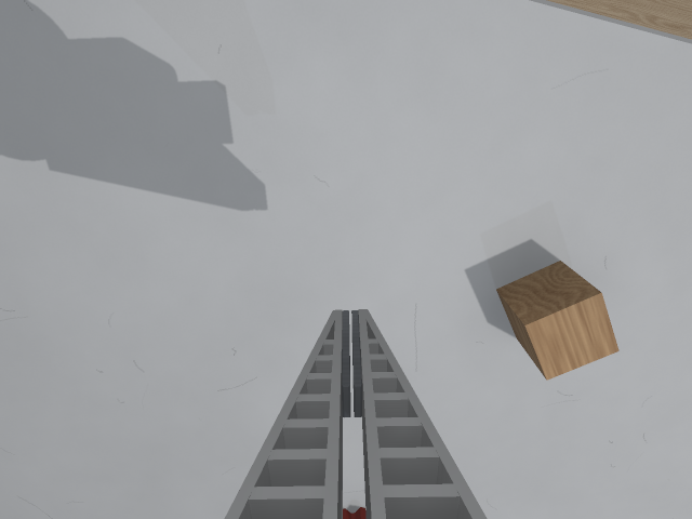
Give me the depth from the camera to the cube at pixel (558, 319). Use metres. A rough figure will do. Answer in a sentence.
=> The depth is 0.18 meters.
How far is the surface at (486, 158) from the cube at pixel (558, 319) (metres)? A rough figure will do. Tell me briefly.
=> Somewhere around 0.08 meters.
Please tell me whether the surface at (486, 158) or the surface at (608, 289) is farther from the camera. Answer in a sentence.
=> It would be the surface at (608, 289).
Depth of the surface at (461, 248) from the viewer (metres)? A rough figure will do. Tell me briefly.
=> Around 0.21 meters.
